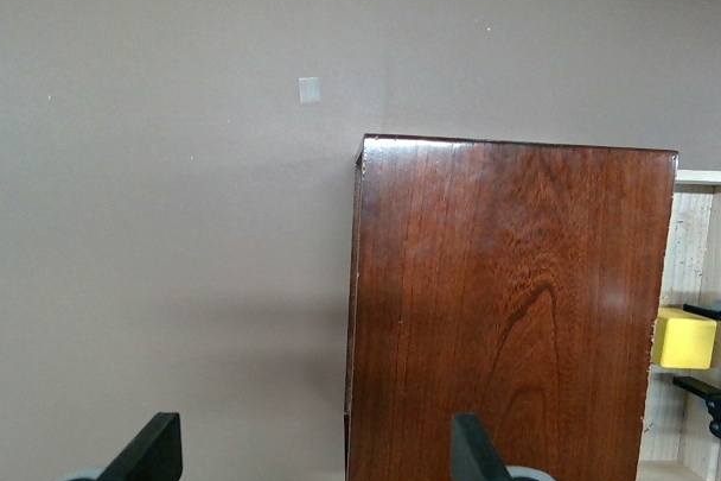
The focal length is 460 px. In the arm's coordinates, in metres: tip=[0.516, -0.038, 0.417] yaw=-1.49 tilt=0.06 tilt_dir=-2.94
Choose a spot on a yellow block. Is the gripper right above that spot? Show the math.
Yellow block: pixel (686, 336)
Going straight down, the gripper lands at: (334, 252)
Gap right in the image ≈ 0.332 m
Gap up in the image ≈ -0.063 m
Image right, in the arm's axes = (cos(yaw), sin(yaw)) = (cos(-1.49), sin(-1.49)) = (0.081, -0.997)
Image up, in the arm's axes = (-sin(yaw), cos(yaw)) = (0.997, 0.081)
Move = gap right × image right + gap up × image up = 0.332 × (0.081, -0.997) + (-0.063) × (0.997, 0.081) = (-0.036, -0.336) m
Target = tip + move = (0.516, -0.038) + (-0.036, -0.336) = (0.480, -0.374) m
Length of the move = √((-0.036)² + (-0.336)²) = 0.338 m
Lined up (within 0.02 m)? 0.338 ≥ 0.02, so no
